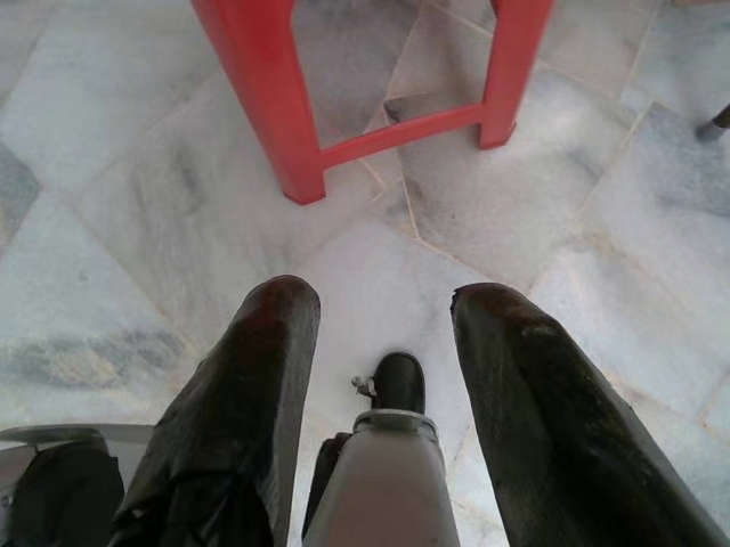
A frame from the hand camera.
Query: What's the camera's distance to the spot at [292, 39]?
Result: 34.3 centimeters
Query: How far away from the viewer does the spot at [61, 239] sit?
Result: 70.6 centimeters
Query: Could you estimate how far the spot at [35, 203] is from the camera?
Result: 71.5 centimeters
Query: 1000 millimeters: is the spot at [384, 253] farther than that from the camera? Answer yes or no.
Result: no
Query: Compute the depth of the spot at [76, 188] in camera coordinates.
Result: 71.1 centimeters
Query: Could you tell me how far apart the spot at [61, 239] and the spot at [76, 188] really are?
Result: 8.3 centimeters
